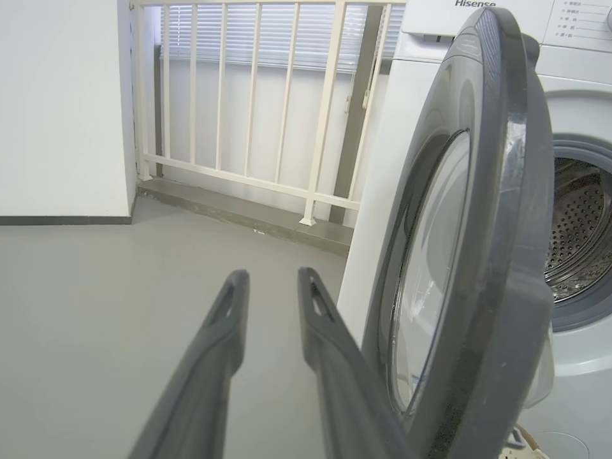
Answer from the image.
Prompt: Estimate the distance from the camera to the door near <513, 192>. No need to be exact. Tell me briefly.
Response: 132 mm.

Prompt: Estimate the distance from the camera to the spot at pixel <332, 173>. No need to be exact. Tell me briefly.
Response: 1312 mm.

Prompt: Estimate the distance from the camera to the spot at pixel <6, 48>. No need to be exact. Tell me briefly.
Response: 917 mm.

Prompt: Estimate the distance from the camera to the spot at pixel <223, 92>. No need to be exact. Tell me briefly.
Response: 1292 mm.

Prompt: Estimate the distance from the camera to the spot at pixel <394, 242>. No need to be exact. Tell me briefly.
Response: 504 mm.

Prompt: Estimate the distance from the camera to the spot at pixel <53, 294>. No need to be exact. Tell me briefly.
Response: 850 mm.

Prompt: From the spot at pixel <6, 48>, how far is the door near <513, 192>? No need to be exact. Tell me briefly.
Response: 1477 mm

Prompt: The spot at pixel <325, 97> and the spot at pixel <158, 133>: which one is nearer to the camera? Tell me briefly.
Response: The spot at pixel <325, 97>.

